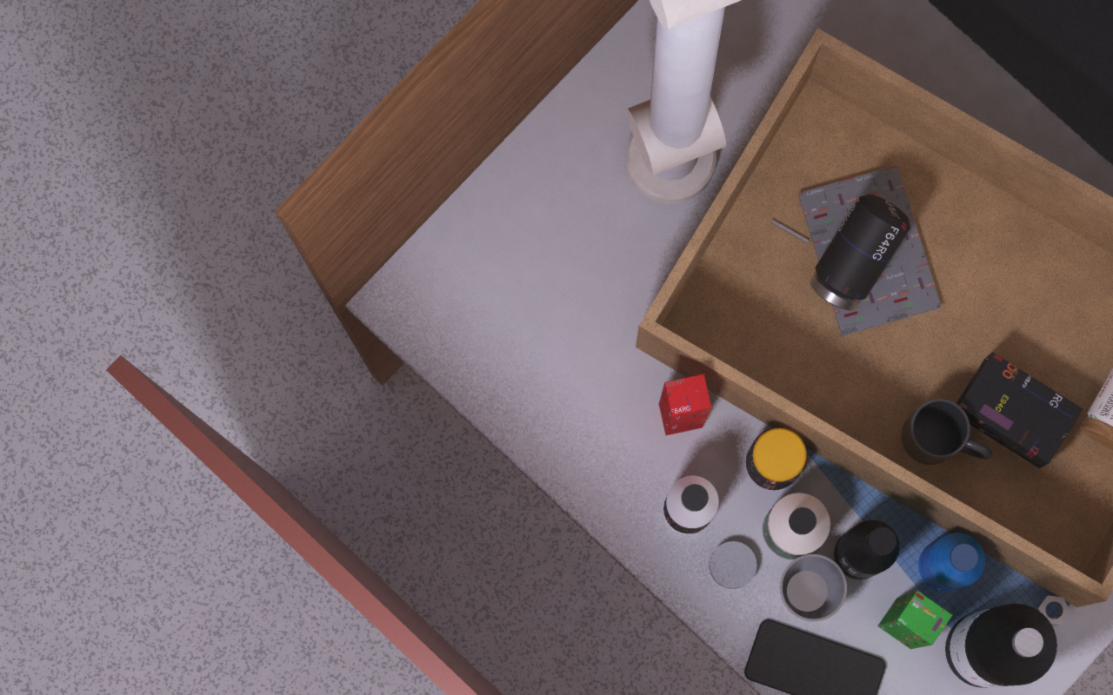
- distance camera to the jar at 859,252: 300 cm
- the mug at 940,433 depth value: 307 cm
- the cylinder at 732,565 range from camera: 303 cm
- the spot at pixel 899,480 range from camera: 291 cm
- camera proximity the spot at pixel 566,566 vs the spot at pixel 1103,420: the spot at pixel 1103,420
- the spot at pixel 1027,213 z-depth: 311 cm
